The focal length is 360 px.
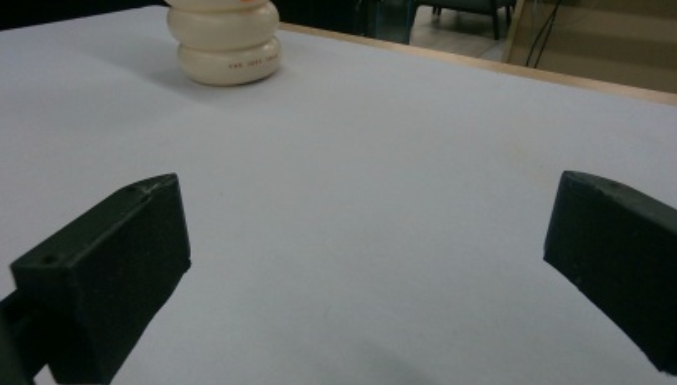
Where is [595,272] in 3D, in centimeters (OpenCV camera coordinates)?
(5.6, 1.7, 7.8)

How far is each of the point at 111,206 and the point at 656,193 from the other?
10.87 inches

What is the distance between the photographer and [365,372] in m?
0.133

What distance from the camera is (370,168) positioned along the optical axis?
23.9cm

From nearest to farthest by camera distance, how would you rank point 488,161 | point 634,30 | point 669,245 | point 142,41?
point 669,245 → point 488,161 → point 142,41 → point 634,30

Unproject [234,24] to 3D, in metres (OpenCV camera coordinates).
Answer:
(-0.090, -0.147, 0.316)

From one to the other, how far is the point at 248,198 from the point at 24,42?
0.468 m

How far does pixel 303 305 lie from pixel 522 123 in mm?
234

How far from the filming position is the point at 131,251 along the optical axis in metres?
0.067

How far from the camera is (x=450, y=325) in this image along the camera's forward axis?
148 mm

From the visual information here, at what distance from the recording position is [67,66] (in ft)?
1.291

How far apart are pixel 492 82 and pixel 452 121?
0.104m

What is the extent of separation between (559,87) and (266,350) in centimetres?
35.6

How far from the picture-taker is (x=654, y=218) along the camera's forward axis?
6.7 cm

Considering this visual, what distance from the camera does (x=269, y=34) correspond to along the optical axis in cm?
34.2

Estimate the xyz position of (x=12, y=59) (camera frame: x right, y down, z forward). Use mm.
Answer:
(-366, -149, 408)

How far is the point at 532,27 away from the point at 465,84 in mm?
1208

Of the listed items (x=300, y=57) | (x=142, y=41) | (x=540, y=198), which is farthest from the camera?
(x=142, y=41)

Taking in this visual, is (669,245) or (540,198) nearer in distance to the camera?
(669,245)

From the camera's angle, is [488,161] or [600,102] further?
[600,102]

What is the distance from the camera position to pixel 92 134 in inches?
10.82

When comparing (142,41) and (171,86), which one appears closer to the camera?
(171,86)

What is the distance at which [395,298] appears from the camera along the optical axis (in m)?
0.159
